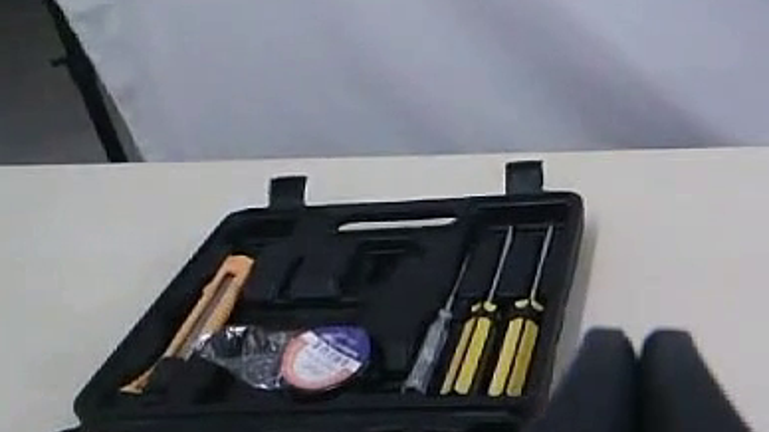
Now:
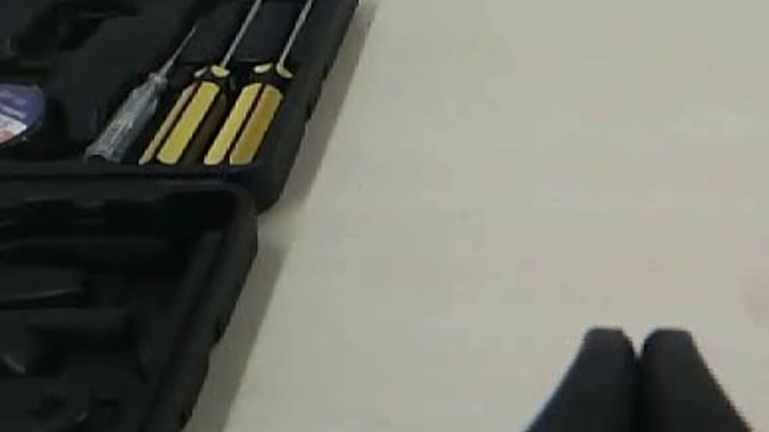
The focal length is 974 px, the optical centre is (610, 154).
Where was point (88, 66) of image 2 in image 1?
[393, 304]
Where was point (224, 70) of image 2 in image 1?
[492, 305]
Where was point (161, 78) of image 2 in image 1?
[447, 313]
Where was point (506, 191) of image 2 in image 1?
hidden
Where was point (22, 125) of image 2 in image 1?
[357, 363]
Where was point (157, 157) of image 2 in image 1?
[454, 388]
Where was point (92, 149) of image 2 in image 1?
[407, 383]
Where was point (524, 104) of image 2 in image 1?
[727, 325]
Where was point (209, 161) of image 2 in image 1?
[492, 392]
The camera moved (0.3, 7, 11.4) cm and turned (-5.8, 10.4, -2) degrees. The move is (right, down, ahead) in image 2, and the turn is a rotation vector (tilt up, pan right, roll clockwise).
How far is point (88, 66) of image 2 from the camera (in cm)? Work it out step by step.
In image 1: (393, 304)
Lens distortion: small
Without the rotation = (393, 304) rotated by (5.8, -10.4, 2) degrees = (197, 199)
Parallax in y = 199 - 66 = 133 px
Pixels from centre = 199 - 154 = 45 px
Depth = (focal length * move down - pixels from centre * move ahead) / parallax = (974 * 7 - 45 * 11.4) / 133 = (6818 - 513) / 133 = 6305 / 133 = 47.4 cm
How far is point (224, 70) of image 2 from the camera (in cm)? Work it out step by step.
In image 1: (492, 305)
Lens distortion: small
Without the rotation = (492, 305) rotated by (5.8, -10.4, 2) degrees = (305, 202)
Parallax in y = 202 - 70 = 132 px
Pixels from centre = 202 - 154 = 48 px
Depth = (focal length * move down - pixels from centre * move ahead) / parallax = (974 * 7 - 48 * 11.4) / 132 = (6818 - 547.2) / 132 = 6270.8 / 132 = 47.5 cm
